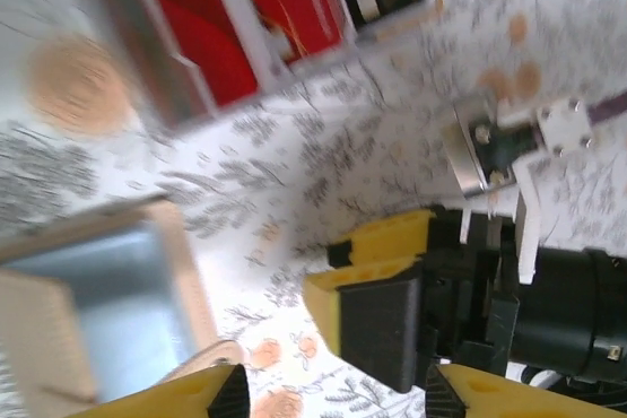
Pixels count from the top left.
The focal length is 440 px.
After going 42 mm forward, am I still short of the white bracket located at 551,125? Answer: yes
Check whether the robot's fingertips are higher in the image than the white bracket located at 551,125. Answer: no
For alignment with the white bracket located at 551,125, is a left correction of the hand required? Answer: no
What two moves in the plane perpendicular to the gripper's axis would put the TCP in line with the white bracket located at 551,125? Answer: right 81 mm; up 33 mm
